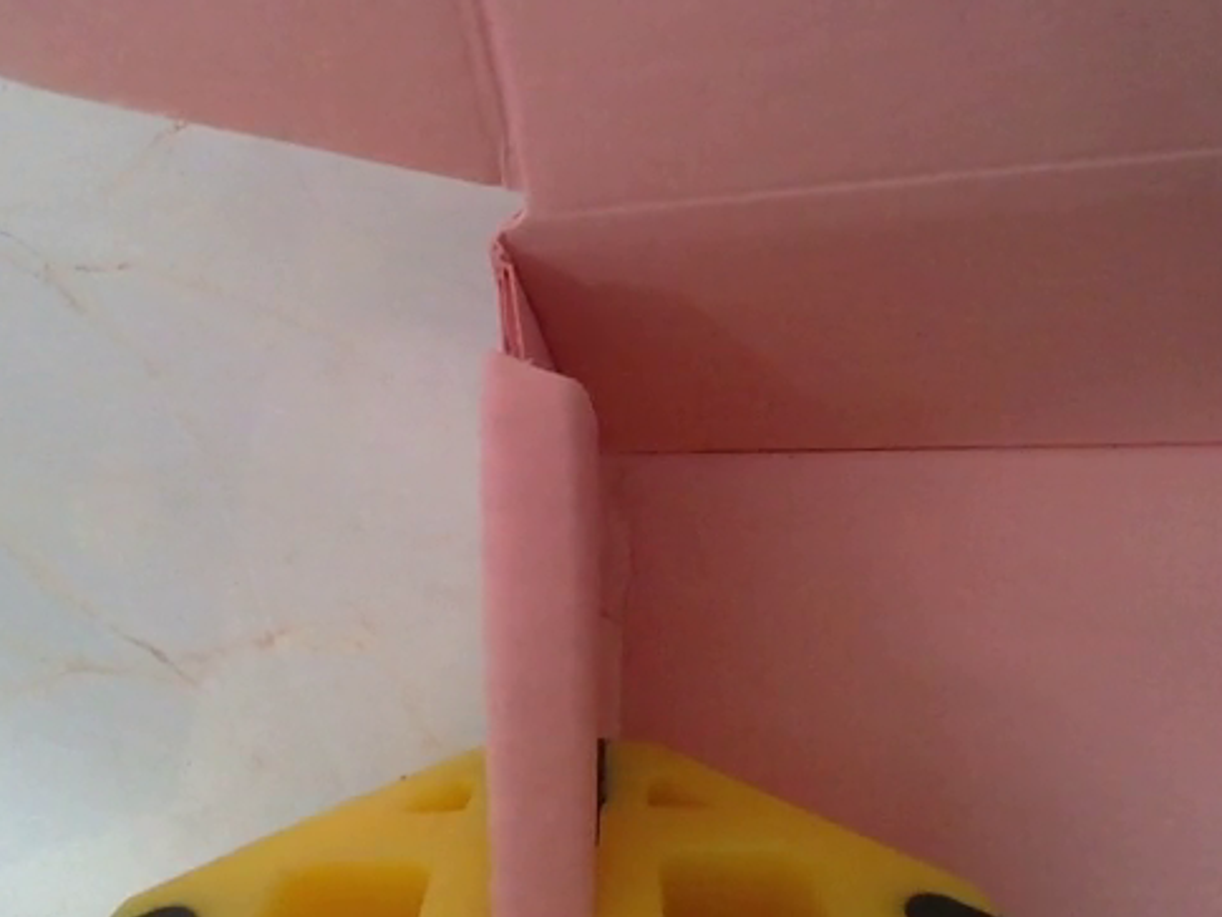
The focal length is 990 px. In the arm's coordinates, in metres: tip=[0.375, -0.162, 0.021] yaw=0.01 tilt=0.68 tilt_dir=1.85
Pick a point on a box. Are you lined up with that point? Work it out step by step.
Box: at (542, 585)
Where the gripper would land if it went straight down: (569, 789)
Offset right in the picture ≈ 0.007 m (measured parallel to the ground, though from here the point appears left of the landing spot)
Offset up in the picture ≈ 0.018 m
Picture right, in the arm's axes = (cos(yaw), sin(yaw)) = (cos(0.01), sin(0.01)) = (1.000, 0.010)
Picture up, in the arm's axes = (-sin(yaw), cos(yaw)) = (-0.010, 1.000)
Move = offset right · picture right + offset up · picture up = 0.007 · (1.000, 0.010) + 0.018 · (-0.010, 1.000) = (0.007, 0.018) m
New position = tip + move = (0.375, -0.162) + (0.007, 0.018) = (0.382, -0.144) m
Distance to move = √(0.007² + 0.018²) = 0.019 m
Lined up (within 0.02 m)? 0.019 < 0.02, so yes
